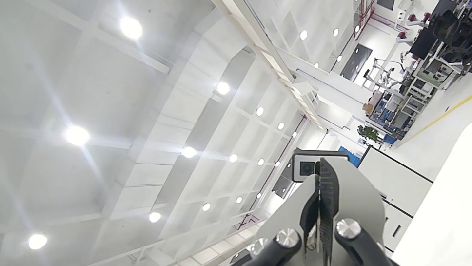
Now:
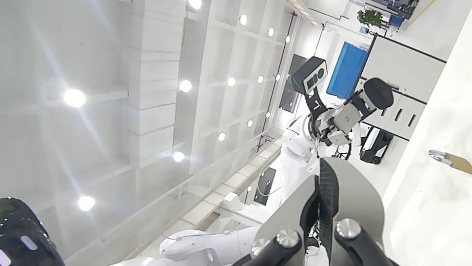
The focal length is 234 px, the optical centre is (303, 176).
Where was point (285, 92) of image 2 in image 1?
[280, 178]
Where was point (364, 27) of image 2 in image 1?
[362, 138]
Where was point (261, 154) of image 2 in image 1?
[241, 233]
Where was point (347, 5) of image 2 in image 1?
[350, 119]
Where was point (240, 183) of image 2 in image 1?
[209, 260]
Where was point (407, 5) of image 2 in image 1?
[400, 129]
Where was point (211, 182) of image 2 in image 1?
[179, 252]
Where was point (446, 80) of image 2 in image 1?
[433, 200]
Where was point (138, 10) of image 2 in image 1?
[169, 81]
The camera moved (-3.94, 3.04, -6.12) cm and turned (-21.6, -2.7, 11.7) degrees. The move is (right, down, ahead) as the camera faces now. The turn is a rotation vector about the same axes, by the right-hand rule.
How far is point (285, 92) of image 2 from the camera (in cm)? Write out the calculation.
Same point in image 1: (280, 178)
Lens distortion: small
Without the rotation = (280, 178) rotated by (21.6, 2.7, -11.7) degrees = (281, 90)
Disparity in x = 281 − 285 = -4 px, too small to triangulate
Depth by eye ≈ 621.1 cm
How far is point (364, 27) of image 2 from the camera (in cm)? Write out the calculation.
Same point in image 1: (362, 138)
Lens distortion: too large to triangulate
Depth by eye ≈ 568.0 cm
